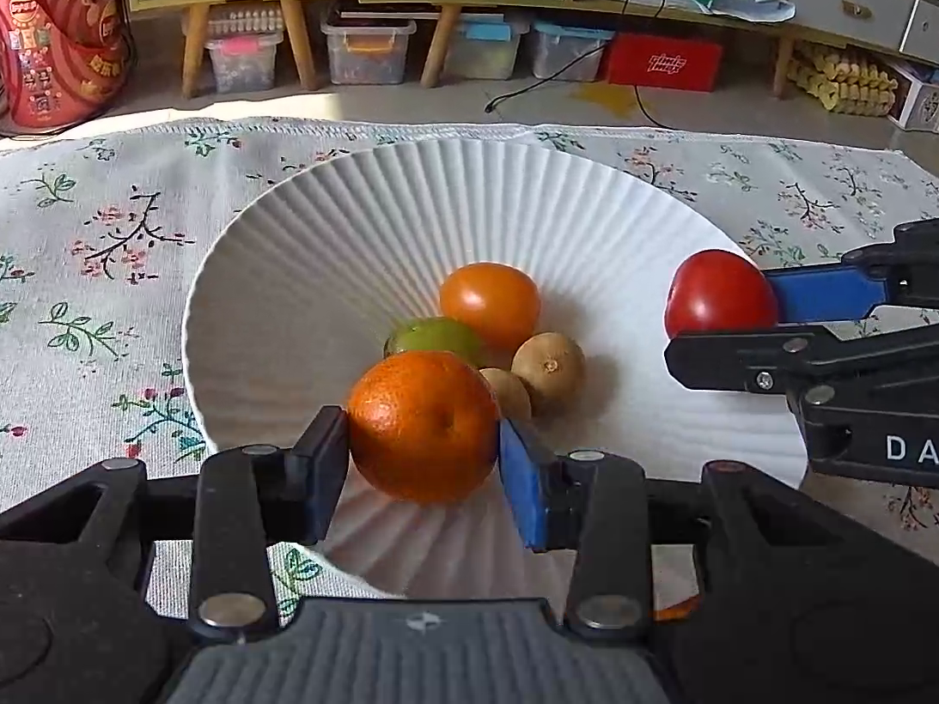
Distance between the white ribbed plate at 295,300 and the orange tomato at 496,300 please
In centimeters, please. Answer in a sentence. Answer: In the real scene, the white ribbed plate at 295,300 and the orange tomato at 496,300 are separated by 6.9 cm, point to point.
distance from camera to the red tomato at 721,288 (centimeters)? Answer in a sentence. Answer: From the lens, the red tomato at 721,288 is about 17.6 cm away.
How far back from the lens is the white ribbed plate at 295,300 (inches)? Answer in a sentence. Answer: The estimated depth of the white ribbed plate at 295,300 from the camera is 8.5 in.
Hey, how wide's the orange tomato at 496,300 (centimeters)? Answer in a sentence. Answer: The real-world width of the orange tomato at 496,300 is close to 3.6 cm.
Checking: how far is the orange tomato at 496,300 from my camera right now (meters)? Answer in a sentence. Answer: In camera coordinates, the orange tomato at 496,300 has a depth of 0.221 m.
